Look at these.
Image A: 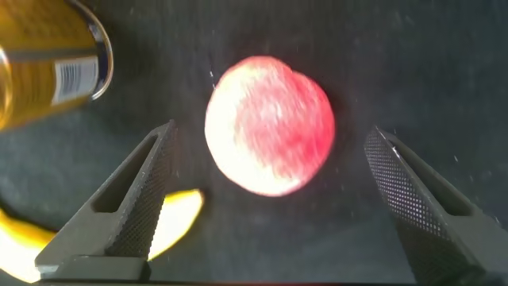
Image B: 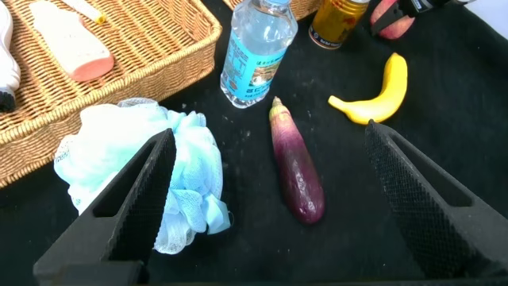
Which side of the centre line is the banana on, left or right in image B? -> Right
